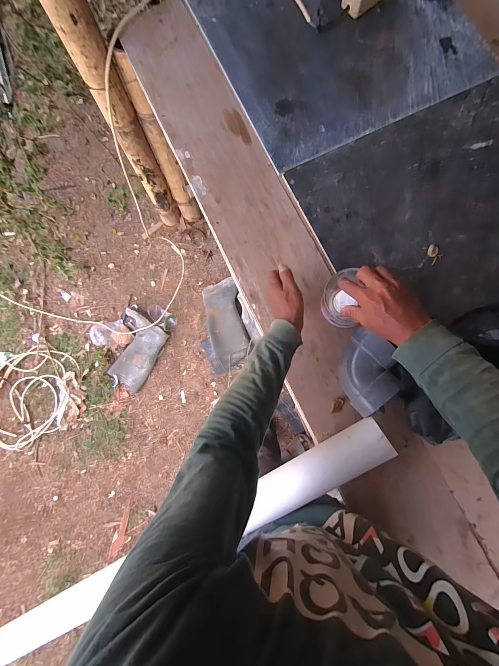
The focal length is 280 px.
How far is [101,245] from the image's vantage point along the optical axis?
154.5cm

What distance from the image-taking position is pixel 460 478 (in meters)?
0.541

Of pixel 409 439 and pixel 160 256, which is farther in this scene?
pixel 160 256

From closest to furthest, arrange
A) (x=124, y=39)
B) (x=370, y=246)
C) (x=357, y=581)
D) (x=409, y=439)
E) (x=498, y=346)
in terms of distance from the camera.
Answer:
(x=357, y=581), (x=498, y=346), (x=409, y=439), (x=370, y=246), (x=124, y=39)

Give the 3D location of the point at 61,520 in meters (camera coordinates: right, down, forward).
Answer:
(-0.938, 0.934, 1.384)

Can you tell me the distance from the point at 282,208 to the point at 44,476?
1707 millimetres

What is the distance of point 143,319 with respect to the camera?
143.5cm

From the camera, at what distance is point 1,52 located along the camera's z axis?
1.563 meters

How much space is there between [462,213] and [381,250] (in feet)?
0.660

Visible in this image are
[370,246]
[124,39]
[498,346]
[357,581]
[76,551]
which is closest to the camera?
[357,581]

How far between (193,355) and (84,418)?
26.11 inches

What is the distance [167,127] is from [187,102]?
3.55 inches

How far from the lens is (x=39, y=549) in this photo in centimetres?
134.8

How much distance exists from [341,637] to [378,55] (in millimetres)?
1048

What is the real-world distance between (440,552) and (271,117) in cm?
98.3

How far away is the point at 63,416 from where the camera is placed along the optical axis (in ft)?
4.729

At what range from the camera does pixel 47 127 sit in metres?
1.595

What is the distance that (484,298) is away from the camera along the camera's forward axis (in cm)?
57.4

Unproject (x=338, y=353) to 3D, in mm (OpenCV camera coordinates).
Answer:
(189, 44, 585)

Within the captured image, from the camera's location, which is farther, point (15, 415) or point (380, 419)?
point (15, 415)

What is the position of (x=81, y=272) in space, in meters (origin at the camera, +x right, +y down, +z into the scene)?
(-0.925, -0.335, 1.529)

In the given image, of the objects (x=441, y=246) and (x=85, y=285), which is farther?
(x=85, y=285)

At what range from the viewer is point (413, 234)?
0.610 metres
